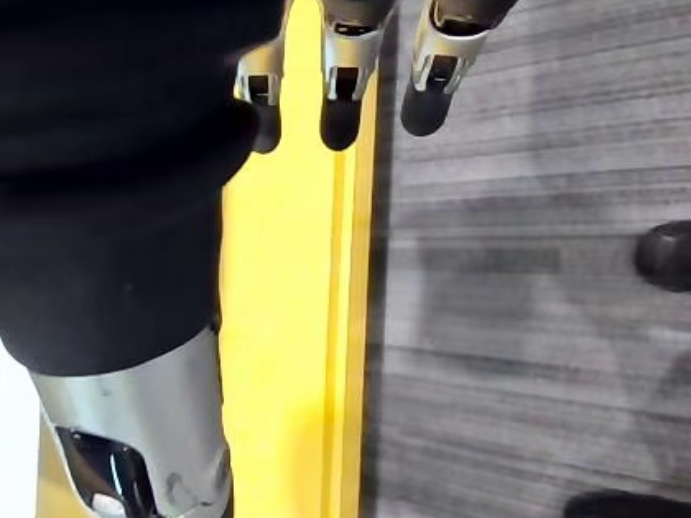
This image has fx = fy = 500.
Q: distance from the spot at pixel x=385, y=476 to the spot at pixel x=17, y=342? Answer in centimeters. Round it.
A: About 67 cm apart.
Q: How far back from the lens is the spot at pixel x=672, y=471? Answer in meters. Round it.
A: Depth: 0.55 m.
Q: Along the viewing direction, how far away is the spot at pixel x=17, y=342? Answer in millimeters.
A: The depth is 62 mm.
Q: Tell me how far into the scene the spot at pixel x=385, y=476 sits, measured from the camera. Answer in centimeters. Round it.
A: Its depth is about 67 cm.
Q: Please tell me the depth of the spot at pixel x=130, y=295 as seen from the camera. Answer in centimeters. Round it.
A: 6 cm.
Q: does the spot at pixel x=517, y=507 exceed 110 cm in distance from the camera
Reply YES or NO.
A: NO.
